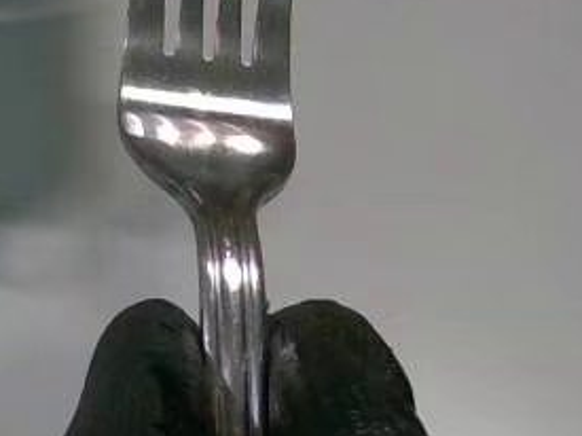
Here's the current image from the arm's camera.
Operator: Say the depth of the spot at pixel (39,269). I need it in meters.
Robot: 0.277 meters
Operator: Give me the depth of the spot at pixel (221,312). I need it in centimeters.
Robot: 9.8 centimeters
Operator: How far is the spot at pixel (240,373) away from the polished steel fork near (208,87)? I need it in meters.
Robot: 0.048 meters
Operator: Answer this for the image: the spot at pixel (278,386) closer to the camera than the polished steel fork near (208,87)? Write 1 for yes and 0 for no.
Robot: 1
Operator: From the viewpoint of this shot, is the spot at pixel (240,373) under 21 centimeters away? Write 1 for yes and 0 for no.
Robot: 1
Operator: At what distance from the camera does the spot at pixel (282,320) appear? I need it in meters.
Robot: 0.093 meters
